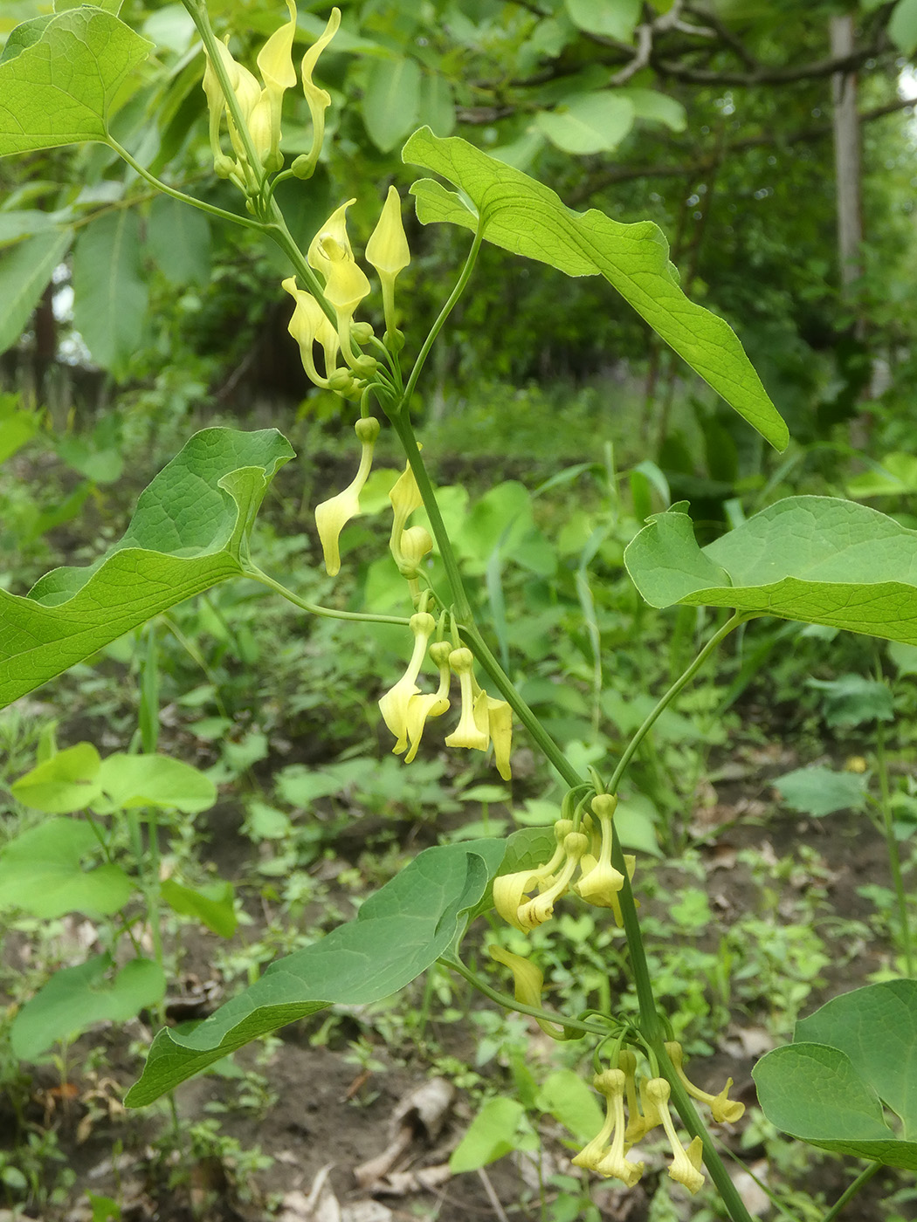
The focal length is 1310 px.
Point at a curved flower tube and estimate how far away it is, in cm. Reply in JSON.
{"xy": [345, 498], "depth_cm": 23.1}
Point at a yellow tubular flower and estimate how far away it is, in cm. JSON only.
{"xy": [315, 95], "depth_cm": 23.3}
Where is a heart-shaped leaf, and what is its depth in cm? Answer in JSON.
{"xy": [589, 256], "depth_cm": 22.3}
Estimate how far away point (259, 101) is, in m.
0.237
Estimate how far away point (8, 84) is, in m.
0.225
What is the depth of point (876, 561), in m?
0.237
